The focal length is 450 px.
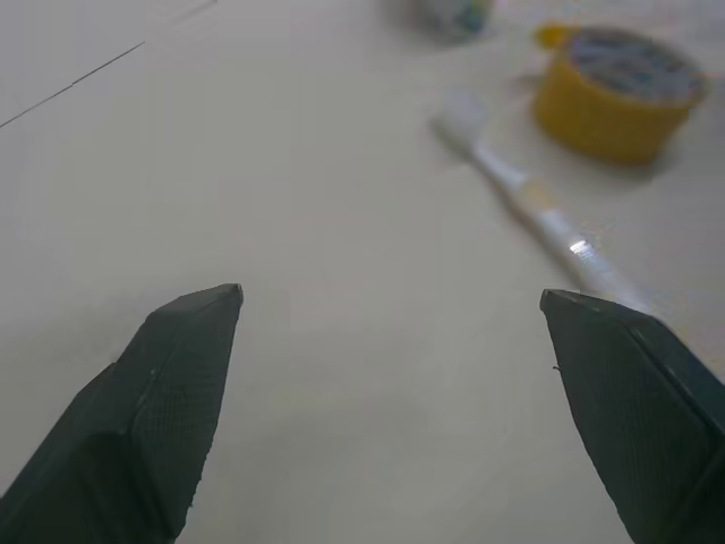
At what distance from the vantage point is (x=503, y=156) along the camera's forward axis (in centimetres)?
28.8

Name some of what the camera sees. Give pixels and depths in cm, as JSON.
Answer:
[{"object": "toothbrush", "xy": [532, 210], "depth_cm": 26.1}]

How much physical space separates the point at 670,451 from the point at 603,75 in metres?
0.288

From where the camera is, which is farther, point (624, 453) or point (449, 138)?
point (449, 138)

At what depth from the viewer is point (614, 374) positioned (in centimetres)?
7.4

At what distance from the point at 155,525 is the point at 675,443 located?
0.074 m

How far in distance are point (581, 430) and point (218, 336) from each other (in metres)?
0.072

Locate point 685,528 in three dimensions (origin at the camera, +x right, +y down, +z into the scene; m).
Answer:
(0.044, 0.034, 0.060)

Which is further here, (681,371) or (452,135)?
(452,135)

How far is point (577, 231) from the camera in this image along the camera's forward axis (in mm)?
253

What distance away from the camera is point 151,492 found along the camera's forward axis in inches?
2.41

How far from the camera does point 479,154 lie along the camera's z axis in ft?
0.941

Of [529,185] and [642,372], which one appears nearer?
[642,372]

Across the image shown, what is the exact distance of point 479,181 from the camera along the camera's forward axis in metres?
0.273

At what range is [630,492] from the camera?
7.0cm

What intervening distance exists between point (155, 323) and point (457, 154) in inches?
9.73

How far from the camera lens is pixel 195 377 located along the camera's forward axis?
2.88 inches

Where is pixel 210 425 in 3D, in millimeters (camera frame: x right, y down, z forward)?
(-27, 28, 81)
